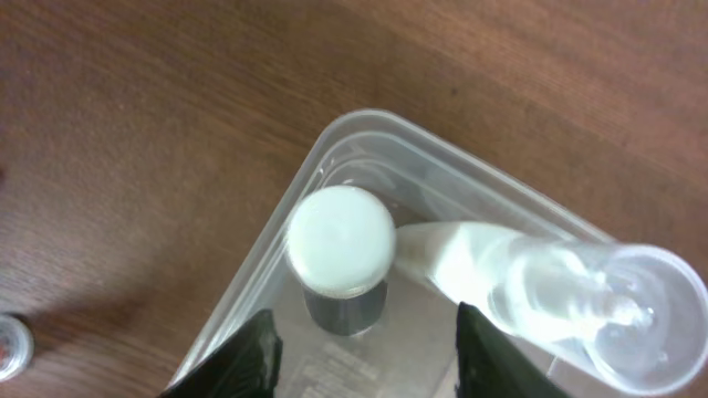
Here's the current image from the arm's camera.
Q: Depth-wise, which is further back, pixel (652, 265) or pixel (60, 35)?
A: Pixel (60, 35).
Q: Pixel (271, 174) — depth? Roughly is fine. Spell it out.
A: Two hundred seventeen millimetres.
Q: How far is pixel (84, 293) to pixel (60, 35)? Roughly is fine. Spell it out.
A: One hundred fifty-seven millimetres.
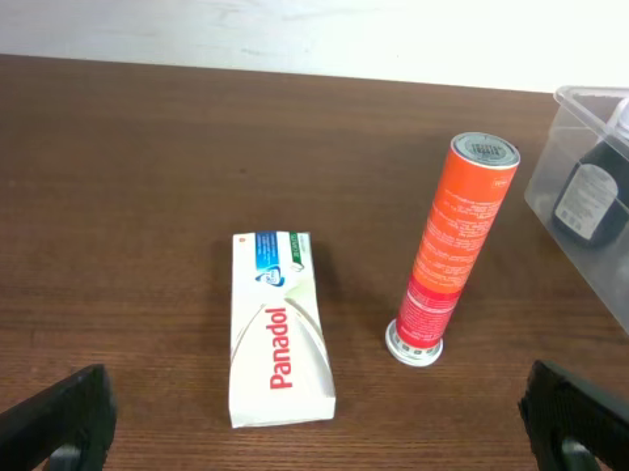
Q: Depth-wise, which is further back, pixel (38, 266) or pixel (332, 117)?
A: Pixel (332, 117).
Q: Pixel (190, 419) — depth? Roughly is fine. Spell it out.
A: Two hundred seventeen millimetres.
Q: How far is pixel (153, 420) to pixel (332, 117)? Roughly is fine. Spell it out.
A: Three hundred sixty-two millimetres.
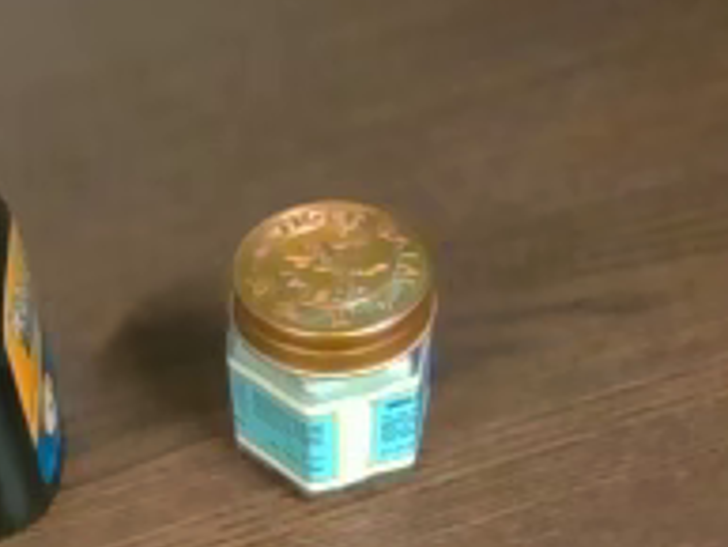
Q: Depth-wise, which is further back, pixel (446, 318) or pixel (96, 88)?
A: Pixel (96, 88).
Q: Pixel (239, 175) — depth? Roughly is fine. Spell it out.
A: Three hundred forty-six millimetres.
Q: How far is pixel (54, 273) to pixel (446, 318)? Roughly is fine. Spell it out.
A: One hundred one millimetres.
